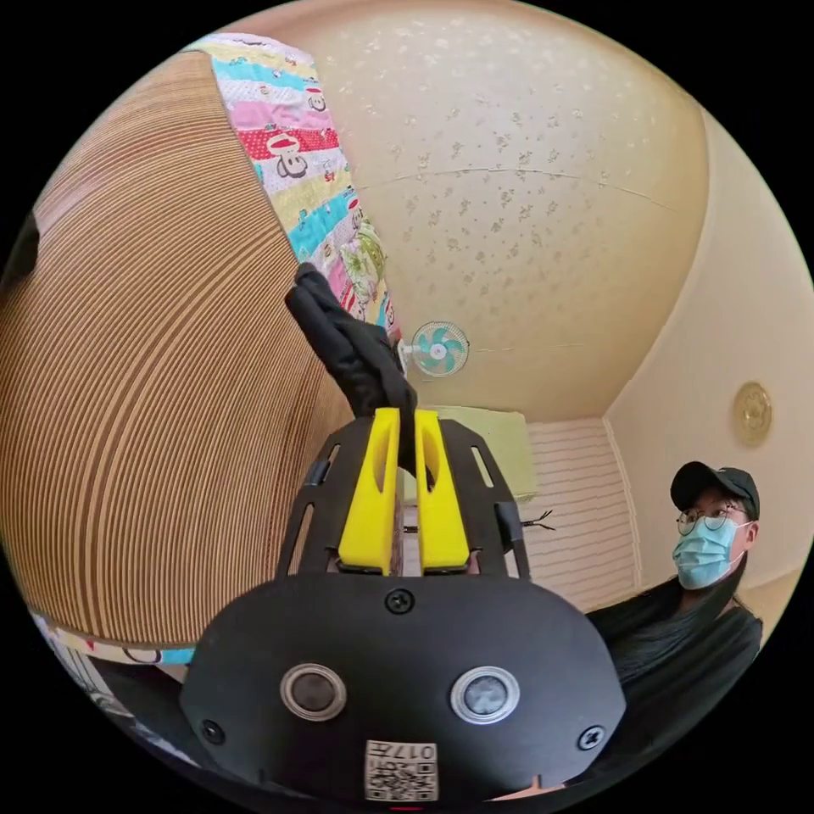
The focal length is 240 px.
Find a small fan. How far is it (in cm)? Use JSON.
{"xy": [439, 348], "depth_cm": 148.9}
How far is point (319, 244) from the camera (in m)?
0.639
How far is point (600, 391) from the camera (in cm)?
229.5
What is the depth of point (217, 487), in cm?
30.6
